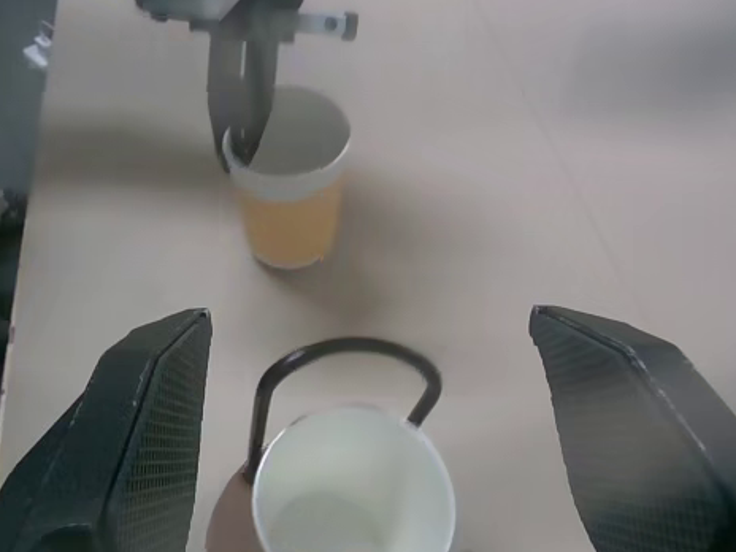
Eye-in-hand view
Point [115, 102]: how much farther than point [724, 497]?
A. 380 millimeters
B. 155 millimeters
C. 243 millimeters

A

I want to know how far point [62, 495] is from the camera.
A. 181 millimeters
B. 58 millimeters
C. 103 millimeters

B

Find the depth of point [522, 80].
A. 254 millimeters
B. 555 millimeters

B

So how far away from us is point [45, 191] in this picture?
A. 149 millimeters
B. 240 millimeters
C. 388 millimeters

C

From the camera, how far is point [592, 451]?
A. 39 millimeters
B. 85 millimeters
C. 185 millimeters

B

Under 300 millimeters from the camera, point [541, 289]?
A. No
B. Yes

A

